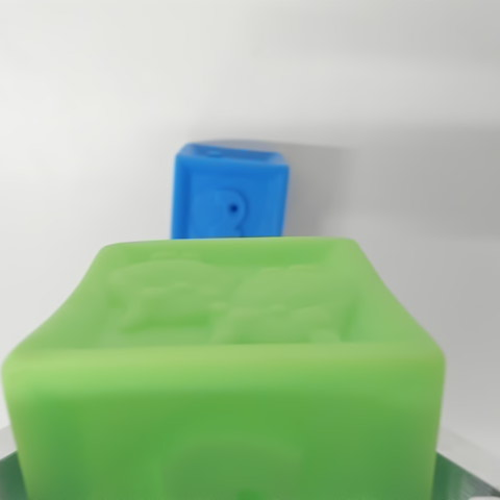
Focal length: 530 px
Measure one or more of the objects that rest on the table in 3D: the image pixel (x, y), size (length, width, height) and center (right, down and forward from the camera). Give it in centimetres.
blue block: [220, 192], [5.3, 4.3, 5.2], [-1.0, -3.1, 27.7] cm

